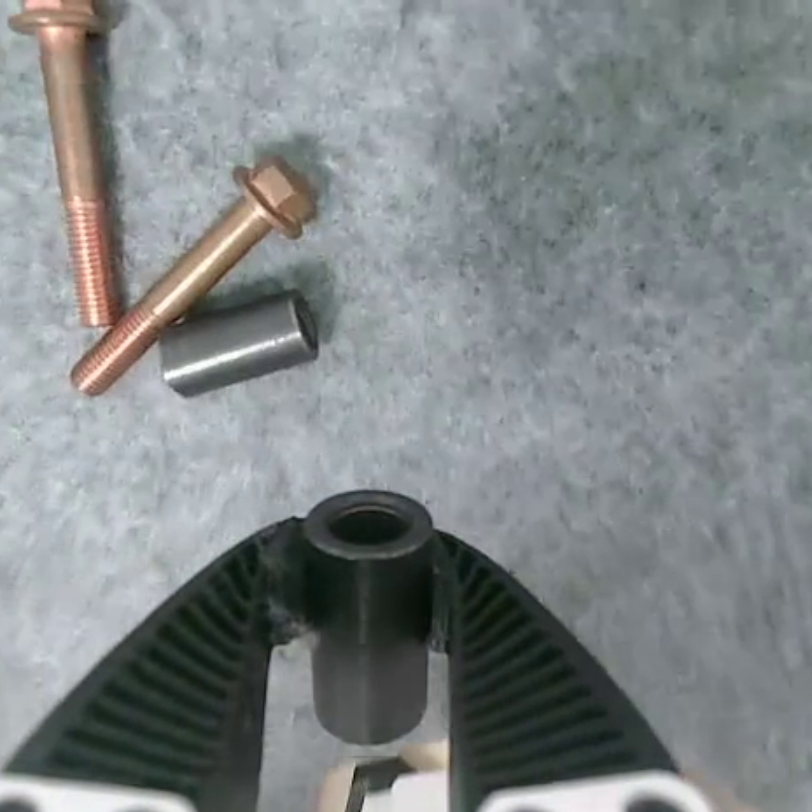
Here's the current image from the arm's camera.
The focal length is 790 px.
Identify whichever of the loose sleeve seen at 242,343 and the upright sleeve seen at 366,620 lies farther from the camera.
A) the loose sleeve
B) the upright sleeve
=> A)
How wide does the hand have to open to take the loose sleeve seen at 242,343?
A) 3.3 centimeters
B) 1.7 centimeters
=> B)
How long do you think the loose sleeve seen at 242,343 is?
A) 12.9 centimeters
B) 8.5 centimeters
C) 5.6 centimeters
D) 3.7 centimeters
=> D)
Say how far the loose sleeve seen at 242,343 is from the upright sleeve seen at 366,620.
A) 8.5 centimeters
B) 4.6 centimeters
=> A)
